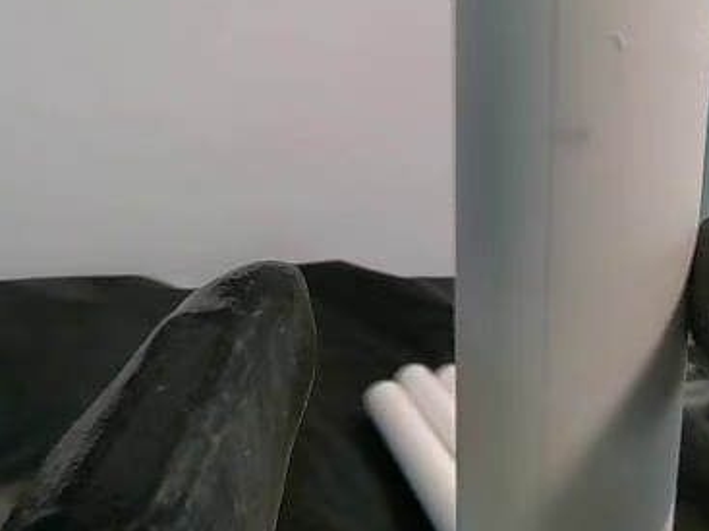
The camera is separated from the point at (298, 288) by 0.101 m.
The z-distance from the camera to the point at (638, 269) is 0.084 m.
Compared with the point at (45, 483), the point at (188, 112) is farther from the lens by 0.491 m.
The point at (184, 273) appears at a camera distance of 0.610 m.
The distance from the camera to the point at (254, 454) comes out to 0.076 m.
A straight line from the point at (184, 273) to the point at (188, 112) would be 0.125 m long.
